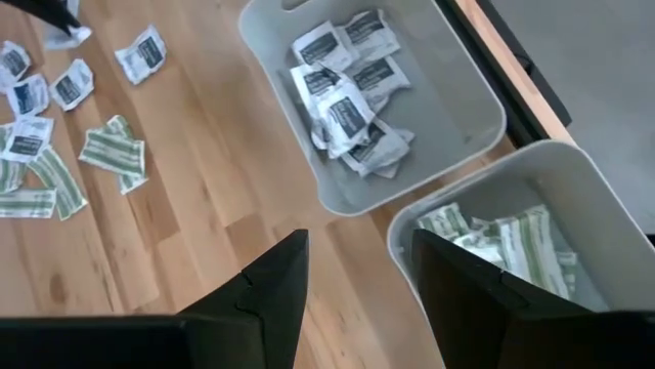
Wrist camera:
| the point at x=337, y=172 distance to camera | 12.2 in |
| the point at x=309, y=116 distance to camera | 12.2 in |
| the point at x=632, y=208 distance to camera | 38.9 in |
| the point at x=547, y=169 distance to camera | 9.5 in |
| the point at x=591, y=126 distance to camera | 41.1 in |
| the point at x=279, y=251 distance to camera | 3.4 in |
